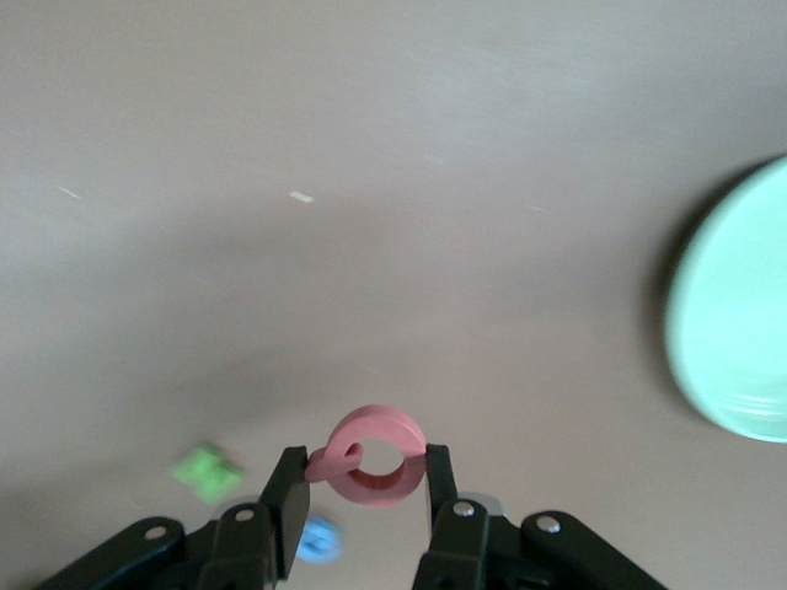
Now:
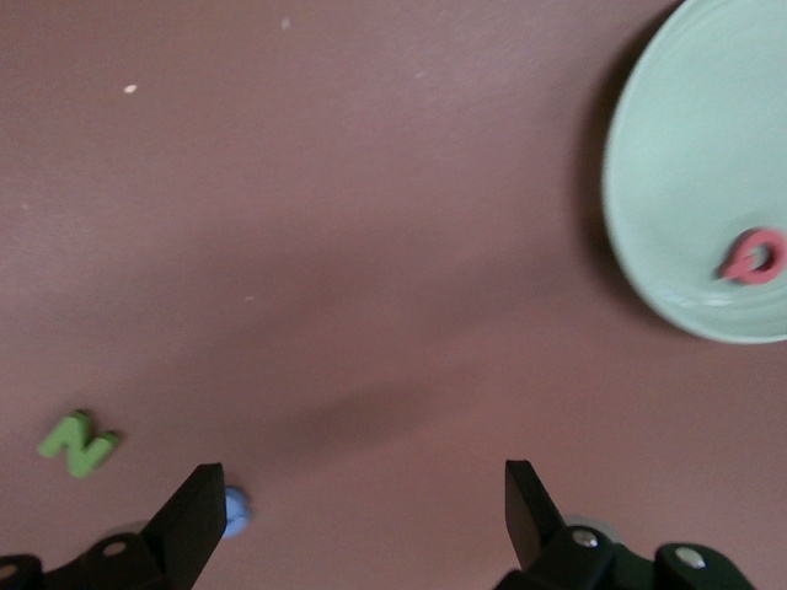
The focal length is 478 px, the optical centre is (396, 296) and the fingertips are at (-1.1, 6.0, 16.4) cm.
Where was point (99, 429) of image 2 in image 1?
[222, 460]
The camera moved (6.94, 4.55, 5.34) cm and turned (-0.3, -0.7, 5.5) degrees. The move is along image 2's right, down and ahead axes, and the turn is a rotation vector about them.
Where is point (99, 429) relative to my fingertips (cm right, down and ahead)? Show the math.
Match in image 1: (222, 460)
Lens distortion: small
Without the rotation = (222, 460) rotated by (0.3, 0.7, -5.5) degrees = (245, 472)
Shift in x = 245 - 99 = 146 px
Pixels from centre = 245 - 396 = -151 px
Depth = (focal length * move right - pixels from centre * move ahead) / shift = (478 * 6.94 - (-151) * 5.34) / 146 = (3317.32 - (-806.34)) / 146 = 4123.66 / 146 = 28.2 cm
Right of the camera ~ -17.7 cm
Down from the camera ~ 7.9 cm
Offset = (right, down, depth) - fingertips = (-17.7, 7.9, 28.2) - (-1.1, 6.0, 16.4) = (-16.6, 1.9, 11.8) cm
Between the fingers? no
